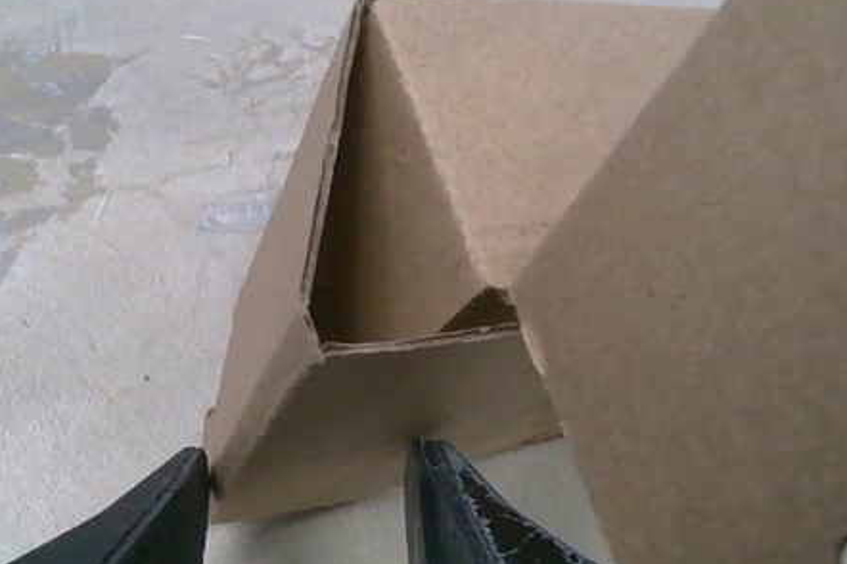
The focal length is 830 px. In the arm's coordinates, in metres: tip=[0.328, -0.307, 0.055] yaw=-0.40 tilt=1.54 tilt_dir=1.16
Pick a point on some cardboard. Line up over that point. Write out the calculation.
Cardboard: at (487, 91)
Where the gripper would land: (317, 455)
Offset right in the picture ≈ 0.017 m
Offset up in the picture ≈ 0.020 m
Picture right, in the arm's axes = (cos(yaw), sin(yaw)) = (cos(-0.40), sin(-0.40)) = (0.921, -0.389)
Picture up, in the arm's axes = (-sin(yaw), cos(yaw)) = (0.389, 0.921)
Move = offset right · picture right + offset up · picture up = 0.017 · (0.921, -0.389) + 0.020 · (0.389, 0.921) = (0.023, 0.012) m
Goal = tip + move = (0.328, -0.307) + (0.023, 0.012) = (0.351, -0.295) m
Distance to move = √(0.023² + 0.012²) = 0.026 m
Lined up to begin with (within 0.02 m)? 0.026 ≥ 0.02, so no
